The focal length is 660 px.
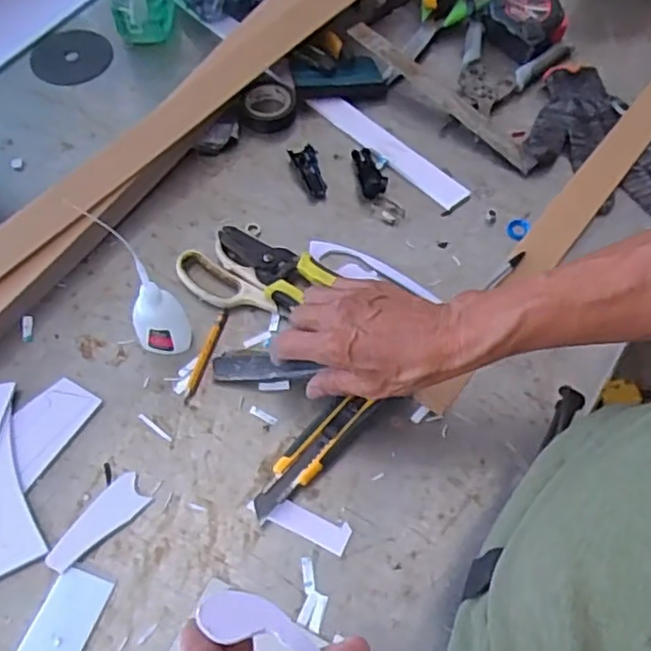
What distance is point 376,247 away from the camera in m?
0.624

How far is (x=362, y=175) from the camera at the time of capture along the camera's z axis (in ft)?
2.125

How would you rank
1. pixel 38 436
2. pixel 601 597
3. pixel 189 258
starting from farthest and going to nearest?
pixel 189 258, pixel 38 436, pixel 601 597

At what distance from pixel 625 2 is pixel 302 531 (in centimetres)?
75.7

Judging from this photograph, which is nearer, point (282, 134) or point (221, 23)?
point (282, 134)

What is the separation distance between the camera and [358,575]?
0.476 m

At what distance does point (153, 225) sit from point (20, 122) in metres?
0.205

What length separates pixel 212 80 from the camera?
67.5cm

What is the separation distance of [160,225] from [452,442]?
0.332 metres

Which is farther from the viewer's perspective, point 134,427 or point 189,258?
point 189,258

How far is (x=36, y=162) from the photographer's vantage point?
668 mm

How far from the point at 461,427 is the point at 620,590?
0.908ft

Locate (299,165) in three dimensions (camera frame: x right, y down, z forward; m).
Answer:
(-0.026, -0.160, 0.664)

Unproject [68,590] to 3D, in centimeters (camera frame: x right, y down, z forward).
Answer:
(-17.9, 18.5, 46.3)

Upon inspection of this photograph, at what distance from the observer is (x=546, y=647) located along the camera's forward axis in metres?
0.281

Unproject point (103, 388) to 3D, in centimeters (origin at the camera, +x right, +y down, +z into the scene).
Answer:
(-18.2, 5.1, 54.4)

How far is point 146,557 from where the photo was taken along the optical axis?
1.574 ft

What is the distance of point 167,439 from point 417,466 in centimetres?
19.7

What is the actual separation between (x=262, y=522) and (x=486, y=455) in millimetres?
182

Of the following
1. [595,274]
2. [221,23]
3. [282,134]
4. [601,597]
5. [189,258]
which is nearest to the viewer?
[601,597]

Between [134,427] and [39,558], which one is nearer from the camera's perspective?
[39,558]

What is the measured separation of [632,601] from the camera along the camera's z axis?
0.252m

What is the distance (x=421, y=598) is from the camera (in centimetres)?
46.9
